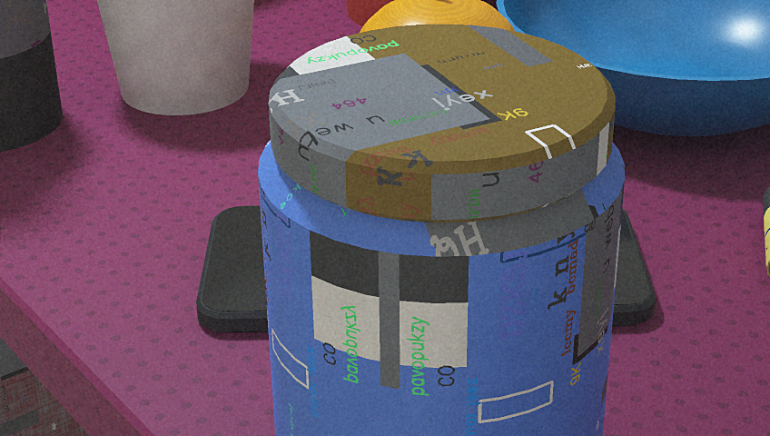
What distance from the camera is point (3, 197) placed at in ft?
1.707

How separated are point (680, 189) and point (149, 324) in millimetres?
210

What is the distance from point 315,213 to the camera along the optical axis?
299mm

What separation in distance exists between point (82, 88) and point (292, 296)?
0.325 metres

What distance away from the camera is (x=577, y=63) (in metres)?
0.326

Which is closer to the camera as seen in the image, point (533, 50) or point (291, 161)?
point (291, 161)

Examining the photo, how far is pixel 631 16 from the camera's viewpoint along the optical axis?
24.83 inches

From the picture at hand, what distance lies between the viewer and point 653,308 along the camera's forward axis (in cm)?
44.1

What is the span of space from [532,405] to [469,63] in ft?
0.273

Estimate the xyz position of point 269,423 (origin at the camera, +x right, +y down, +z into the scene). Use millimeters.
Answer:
(-34, 61, 398)

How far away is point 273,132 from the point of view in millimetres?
309

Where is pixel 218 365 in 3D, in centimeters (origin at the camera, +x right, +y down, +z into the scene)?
(-5.2, 4.6, 42.4)

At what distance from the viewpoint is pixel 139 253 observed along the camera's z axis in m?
0.483

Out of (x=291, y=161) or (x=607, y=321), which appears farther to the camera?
(x=607, y=321)

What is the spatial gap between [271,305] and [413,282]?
0.052 metres

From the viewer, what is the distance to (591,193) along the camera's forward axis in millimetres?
304

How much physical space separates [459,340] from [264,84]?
33.0cm

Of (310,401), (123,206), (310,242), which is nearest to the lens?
(310,242)

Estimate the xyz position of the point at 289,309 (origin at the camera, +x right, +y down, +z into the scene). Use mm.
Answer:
(-23, 21, 317)

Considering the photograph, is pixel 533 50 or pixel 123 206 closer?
pixel 533 50

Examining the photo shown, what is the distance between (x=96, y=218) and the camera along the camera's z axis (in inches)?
19.89

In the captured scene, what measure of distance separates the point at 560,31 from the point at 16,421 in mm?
1034

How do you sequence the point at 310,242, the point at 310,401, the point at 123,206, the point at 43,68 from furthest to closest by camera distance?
the point at 43,68 → the point at 123,206 → the point at 310,401 → the point at 310,242
